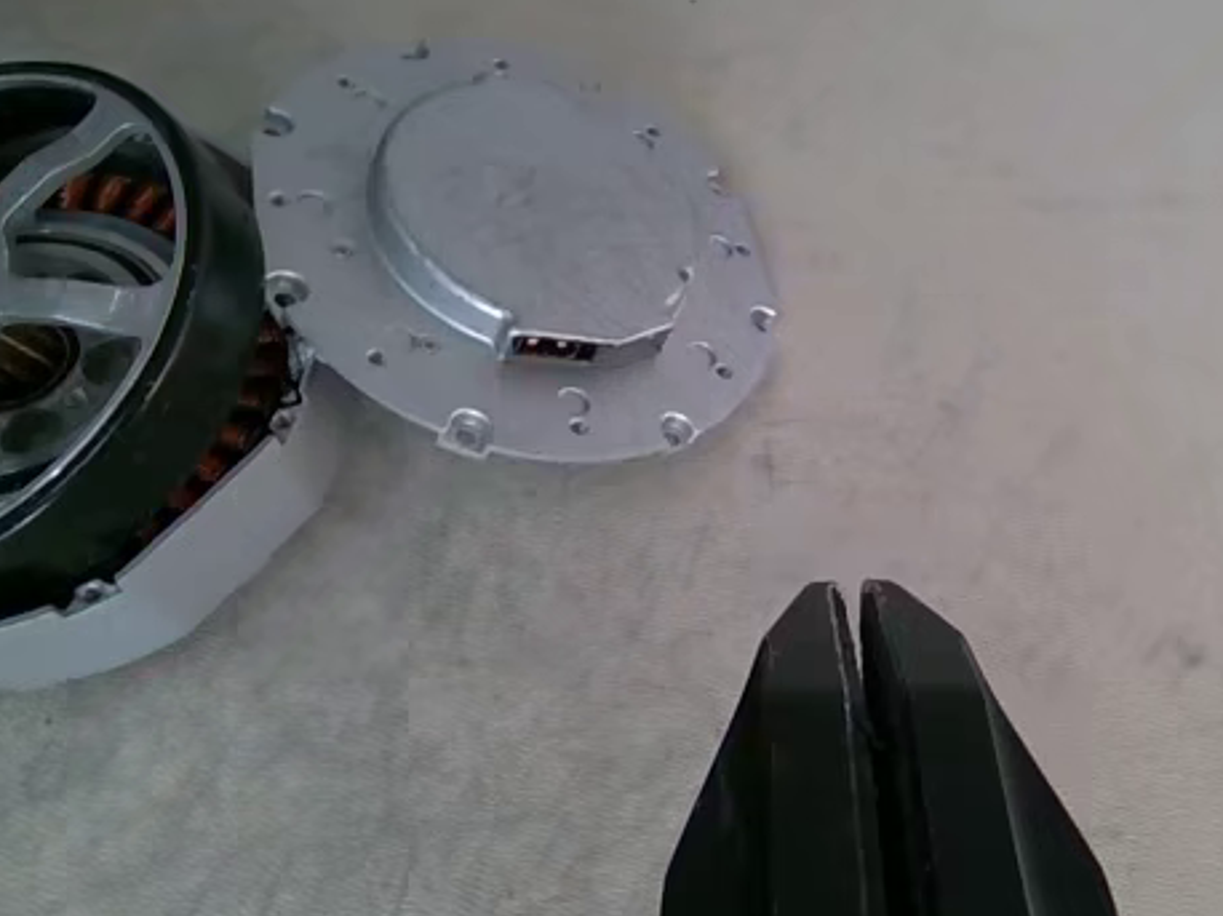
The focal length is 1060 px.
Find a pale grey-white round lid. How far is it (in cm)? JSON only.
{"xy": [503, 244], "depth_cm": 17.6}
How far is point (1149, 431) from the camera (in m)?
0.21
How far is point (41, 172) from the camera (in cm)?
15.8
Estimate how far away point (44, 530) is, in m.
0.14
